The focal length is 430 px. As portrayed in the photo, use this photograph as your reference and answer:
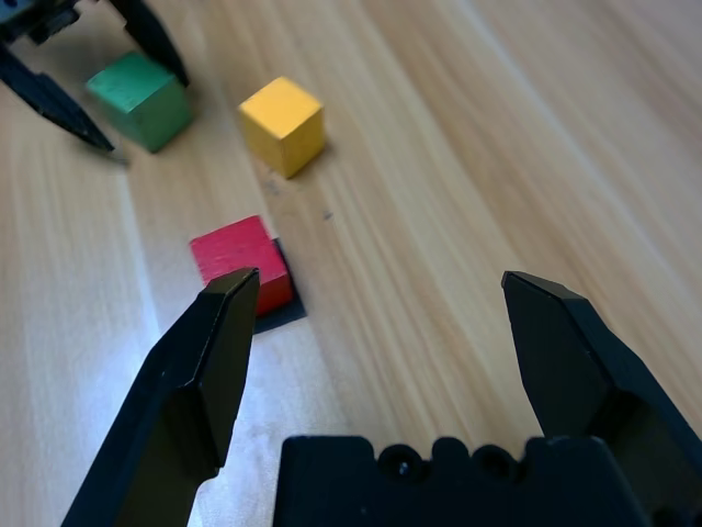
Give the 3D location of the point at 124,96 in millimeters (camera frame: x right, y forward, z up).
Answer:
(-140, 272, 106)

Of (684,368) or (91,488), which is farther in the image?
(684,368)

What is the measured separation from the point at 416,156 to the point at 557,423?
0.24 metres

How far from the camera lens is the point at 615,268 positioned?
27.5 cm

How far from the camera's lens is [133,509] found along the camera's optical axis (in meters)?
0.06

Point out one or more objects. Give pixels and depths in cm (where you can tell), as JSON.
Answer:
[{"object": "green cube", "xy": [139, 99], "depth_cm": 27.2}, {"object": "red cube", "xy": [240, 260]}, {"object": "yellow cube", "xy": [283, 124], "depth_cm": 26.8}]

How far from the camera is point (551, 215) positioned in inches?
11.52

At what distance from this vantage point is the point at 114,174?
11.55 inches

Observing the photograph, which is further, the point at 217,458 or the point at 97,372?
the point at 97,372

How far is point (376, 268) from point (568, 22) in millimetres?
312

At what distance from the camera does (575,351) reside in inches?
3.56

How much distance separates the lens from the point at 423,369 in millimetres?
240

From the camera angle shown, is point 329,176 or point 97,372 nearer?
point 97,372

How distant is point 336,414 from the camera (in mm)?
227

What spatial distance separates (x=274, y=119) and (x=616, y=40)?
0.33 m

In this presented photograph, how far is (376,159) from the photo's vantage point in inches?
12.19

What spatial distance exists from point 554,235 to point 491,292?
0.211ft

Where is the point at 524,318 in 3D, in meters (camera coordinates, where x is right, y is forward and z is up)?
(0.048, 0.115, -0.015)
